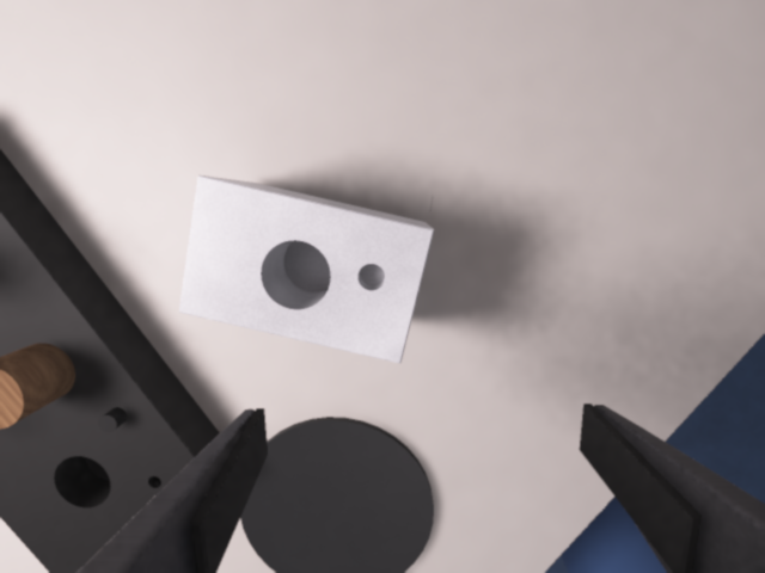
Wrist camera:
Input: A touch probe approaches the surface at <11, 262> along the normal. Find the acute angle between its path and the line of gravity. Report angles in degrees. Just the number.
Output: 0
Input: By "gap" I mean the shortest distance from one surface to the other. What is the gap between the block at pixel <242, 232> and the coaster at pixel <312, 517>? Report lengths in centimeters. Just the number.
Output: 5.4
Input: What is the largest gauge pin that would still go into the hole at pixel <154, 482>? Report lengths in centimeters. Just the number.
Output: 0.6
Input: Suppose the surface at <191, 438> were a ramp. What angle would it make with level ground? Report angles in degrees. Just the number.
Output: 90
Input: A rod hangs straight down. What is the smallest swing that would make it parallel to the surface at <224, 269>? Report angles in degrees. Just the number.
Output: 90
